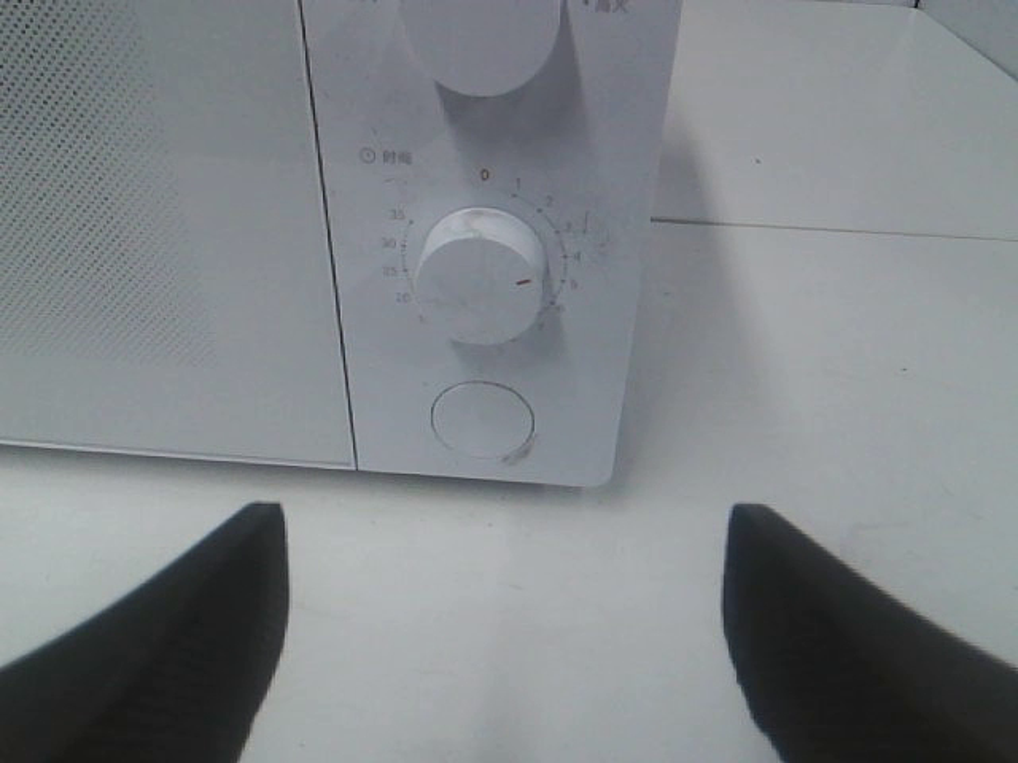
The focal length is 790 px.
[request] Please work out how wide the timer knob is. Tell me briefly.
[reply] It measures about 36 millimetres.
